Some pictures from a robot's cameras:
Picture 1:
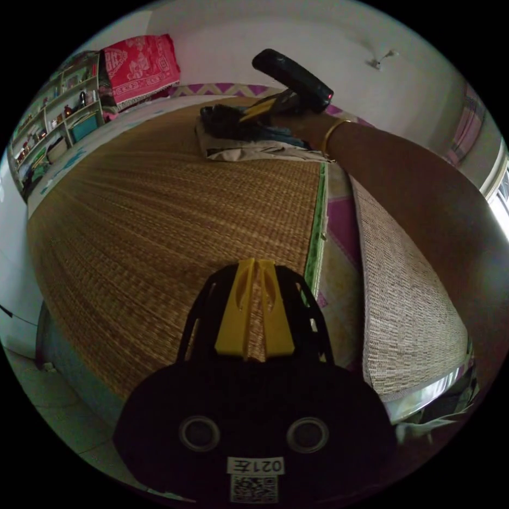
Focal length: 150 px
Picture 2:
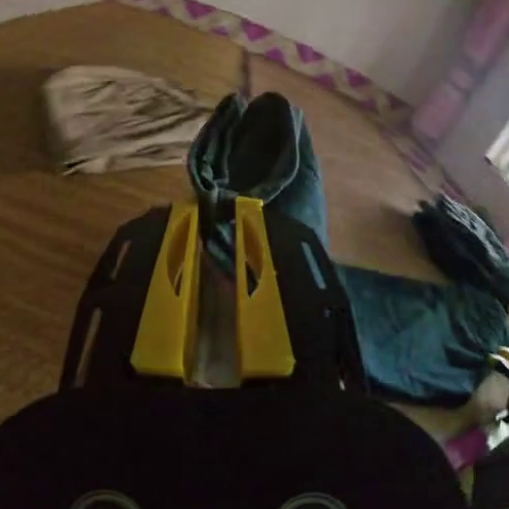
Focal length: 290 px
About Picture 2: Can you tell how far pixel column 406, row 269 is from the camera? Approx. 714 millimeters.
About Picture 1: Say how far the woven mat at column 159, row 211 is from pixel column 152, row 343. Approx. 207 millimeters.
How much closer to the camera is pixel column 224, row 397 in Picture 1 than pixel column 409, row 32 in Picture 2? 1482 millimeters.
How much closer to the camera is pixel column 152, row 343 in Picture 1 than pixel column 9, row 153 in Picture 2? 218 millimeters.
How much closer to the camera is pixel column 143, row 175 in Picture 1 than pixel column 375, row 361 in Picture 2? 189 millimeters.
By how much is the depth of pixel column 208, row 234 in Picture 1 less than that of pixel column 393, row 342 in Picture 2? 301 millimeters.
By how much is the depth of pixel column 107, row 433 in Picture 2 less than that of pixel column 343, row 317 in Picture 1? 154 millimeters.
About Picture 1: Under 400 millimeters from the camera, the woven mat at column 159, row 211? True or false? True.
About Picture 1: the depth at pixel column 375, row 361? Approx. 161 millimeters.
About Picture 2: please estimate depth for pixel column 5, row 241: Approx. 289 millimeters.
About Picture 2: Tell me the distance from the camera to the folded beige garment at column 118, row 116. Approx. 492 millimeters.
